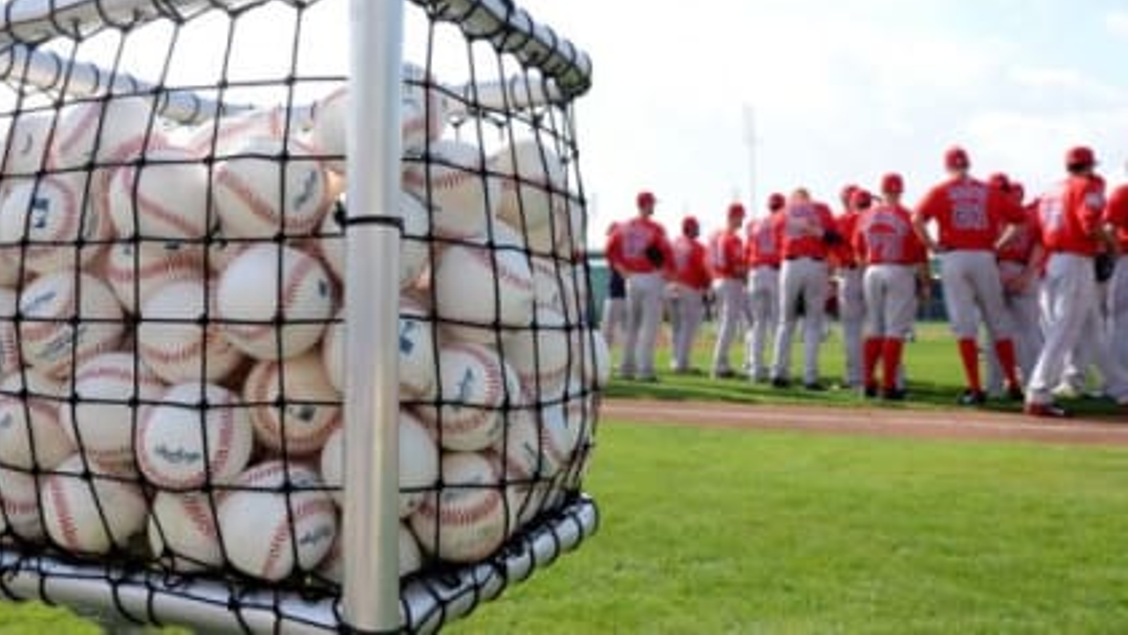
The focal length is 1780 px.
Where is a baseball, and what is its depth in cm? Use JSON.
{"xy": [277, 521], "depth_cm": 108.8}
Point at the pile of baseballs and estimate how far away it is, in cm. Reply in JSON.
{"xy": [242, 338], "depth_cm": 110.4}
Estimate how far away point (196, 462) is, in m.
1.10
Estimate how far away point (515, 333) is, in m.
1.16
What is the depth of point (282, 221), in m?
1.11
